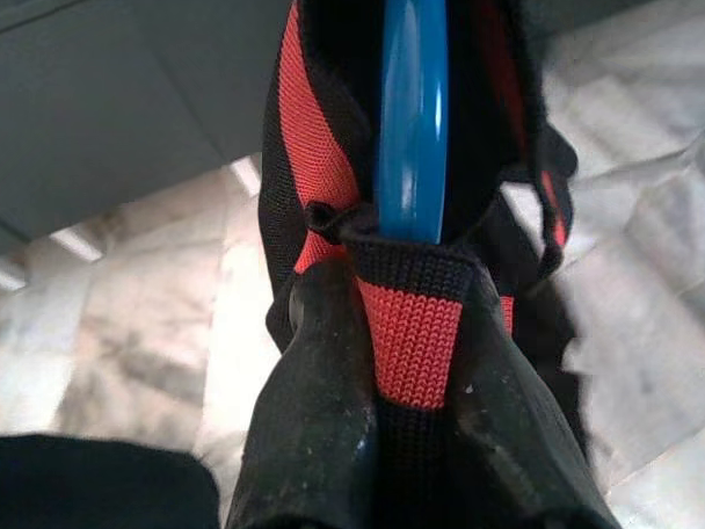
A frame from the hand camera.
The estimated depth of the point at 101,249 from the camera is 38 inches.
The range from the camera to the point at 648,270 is 31 inches.
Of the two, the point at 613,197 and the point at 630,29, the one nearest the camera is the point at 613,197.
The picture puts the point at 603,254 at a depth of 32 inches.
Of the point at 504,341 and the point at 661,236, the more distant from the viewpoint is the point at 661,236.
